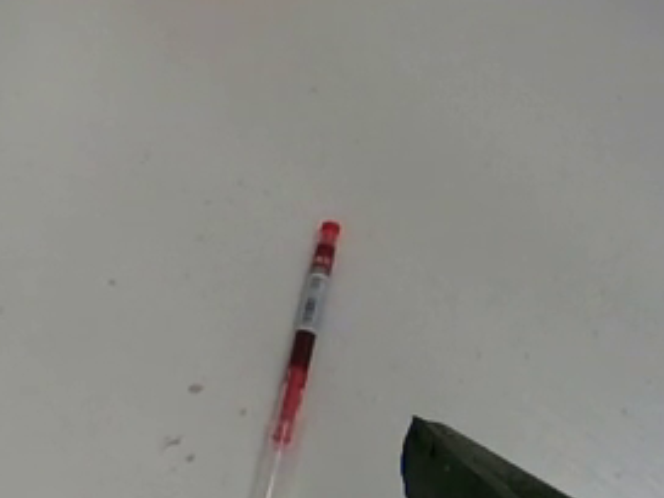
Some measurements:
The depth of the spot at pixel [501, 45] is 0.522 m.
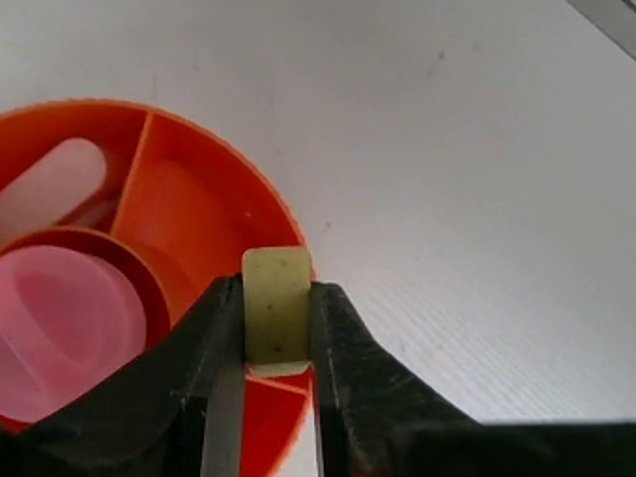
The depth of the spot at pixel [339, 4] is 0.338 m.
